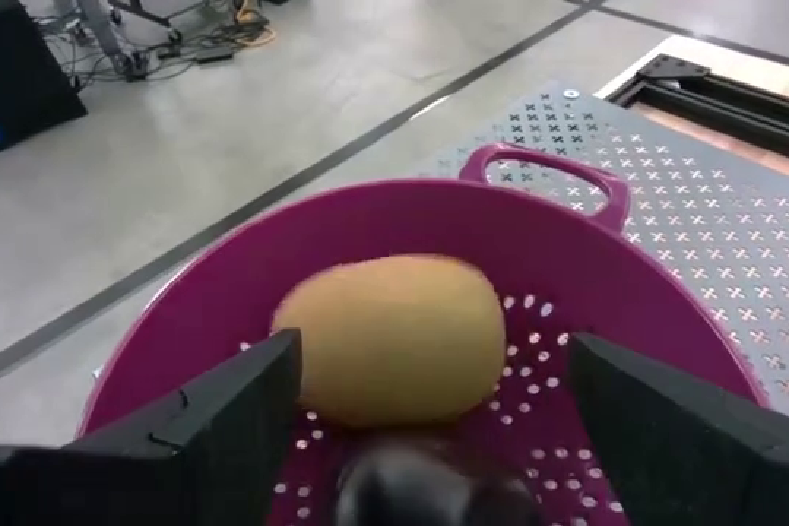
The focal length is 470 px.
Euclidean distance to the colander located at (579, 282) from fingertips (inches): 2.4
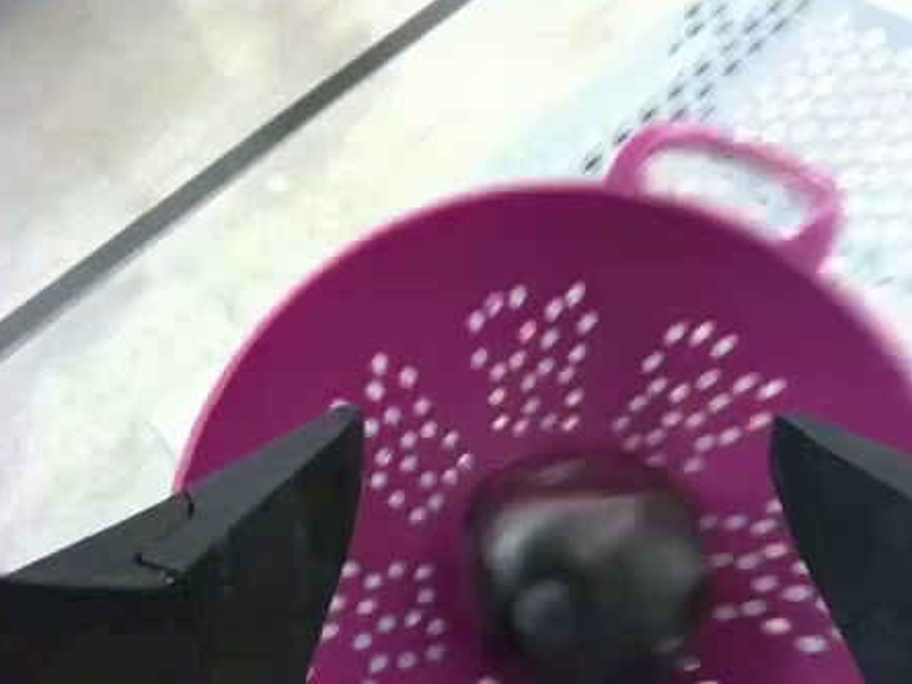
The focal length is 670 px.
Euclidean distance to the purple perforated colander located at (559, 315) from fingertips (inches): 3.0
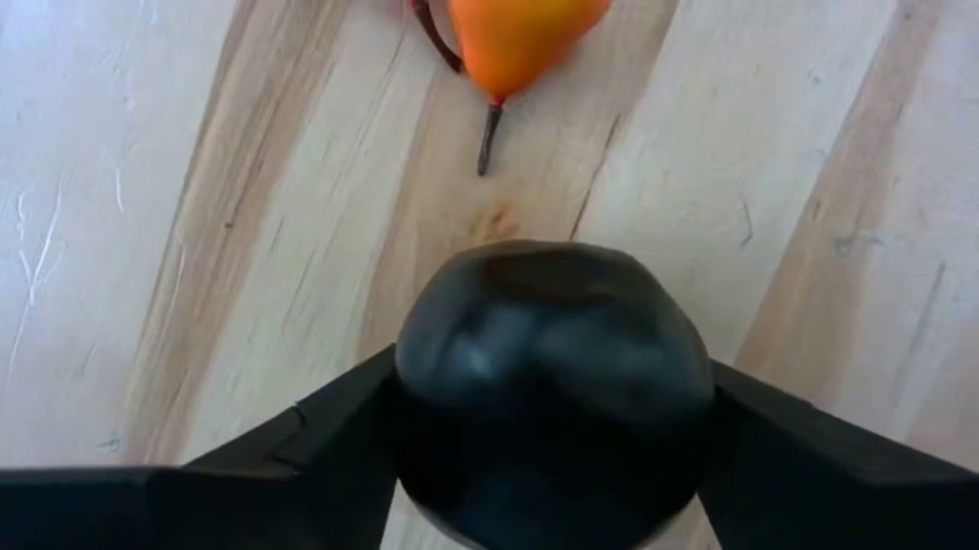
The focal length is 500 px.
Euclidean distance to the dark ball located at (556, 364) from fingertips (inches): 1.5
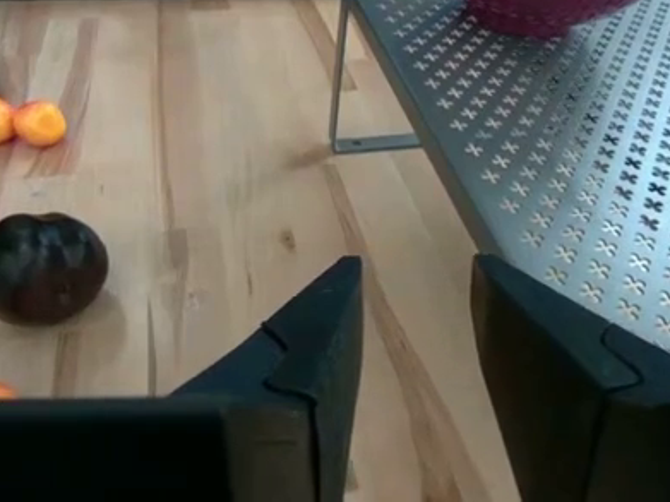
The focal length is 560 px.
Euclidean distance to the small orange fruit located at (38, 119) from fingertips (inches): 14.8
